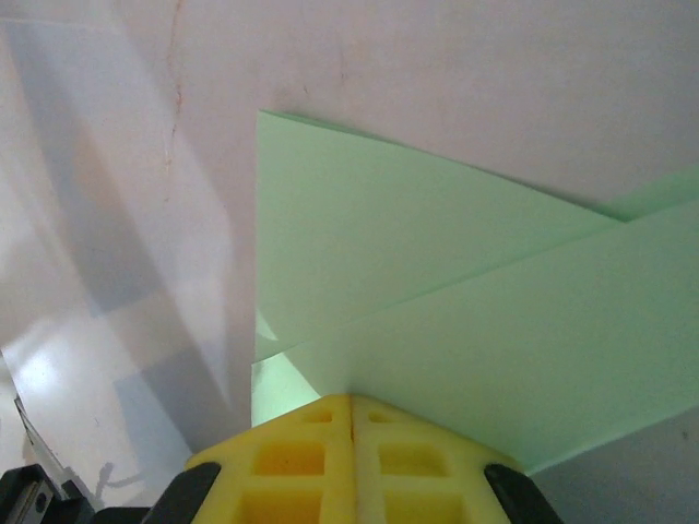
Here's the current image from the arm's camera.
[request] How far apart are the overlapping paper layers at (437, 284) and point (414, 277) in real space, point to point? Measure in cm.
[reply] 0.4
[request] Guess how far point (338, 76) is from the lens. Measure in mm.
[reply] 70
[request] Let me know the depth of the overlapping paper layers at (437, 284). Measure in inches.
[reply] 2.7
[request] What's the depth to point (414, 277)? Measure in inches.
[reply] 2.8
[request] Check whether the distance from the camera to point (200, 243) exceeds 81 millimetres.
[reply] yep
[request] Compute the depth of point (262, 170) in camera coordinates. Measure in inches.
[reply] 3.5
